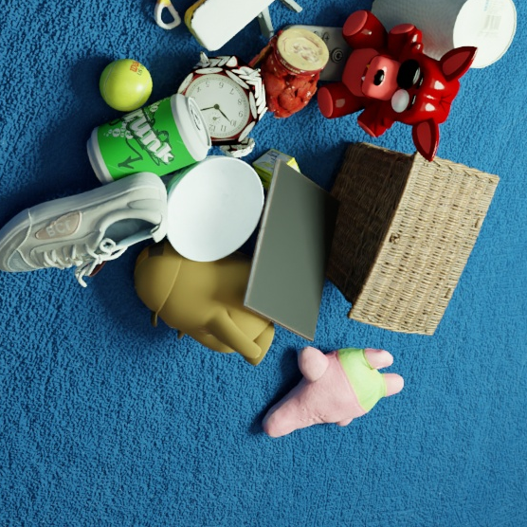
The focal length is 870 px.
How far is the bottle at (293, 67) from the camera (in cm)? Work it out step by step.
Edge pixels: (326, 45), (267, 107)
Physical span across the line of sight ≈ 11.3 cm
Span in pixels = √((326 - 267)² + (107 - 45)²) = 86 px
Depth = focal length · physical span / span in pixels = 870 · 11.3 / 86 = 114.3 cm
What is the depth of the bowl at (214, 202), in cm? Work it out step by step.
Edge pixels: (214, 155), (214, 261)
Physical span across the line of sight ≈ 13.9 cm
Span in pixels = 261 - 155 = 106 px
Depth = focal length · physical span / span in pixels = 870 · 13.9 / 106 = 114.1 cm
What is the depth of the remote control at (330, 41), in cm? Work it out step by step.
Edge pixels: (300, 24), (338, 80)
Physical span across the line of sight ≈ 9.5 cm
Span in pixels = √((338 - 300)² + (80 - 24)²) = 68 px
Depth = focal length · physical span / span in pixels = 870 · 9.5 / 68 = 121.5 cm
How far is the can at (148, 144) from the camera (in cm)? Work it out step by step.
Edge pixels: (90, 164), (203, 119)
Physical span across the line of sight ≈ 15.1 cm
Span in pixels = √((203 - 90)² + (164 - 119)²) = 122 px
Depth = focal length · physical span / span in pixels = 870 · 15.1 / 122 = 107.7 cm
